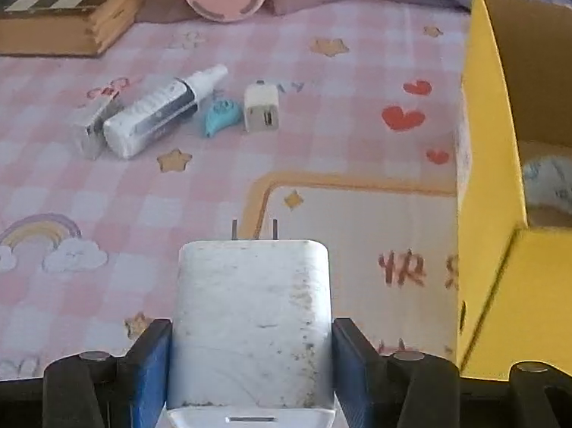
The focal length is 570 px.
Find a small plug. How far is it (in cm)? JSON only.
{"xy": [264, 106], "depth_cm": 42.0}
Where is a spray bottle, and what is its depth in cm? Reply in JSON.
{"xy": [161, 114], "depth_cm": 42.3}
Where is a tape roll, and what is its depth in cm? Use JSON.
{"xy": [571, 193], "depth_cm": 32.9}
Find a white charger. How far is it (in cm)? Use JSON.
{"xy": [253, 326], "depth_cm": 13.5}
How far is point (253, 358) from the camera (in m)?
0.129
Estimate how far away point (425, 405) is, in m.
0.078
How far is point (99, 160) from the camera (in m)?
0.430
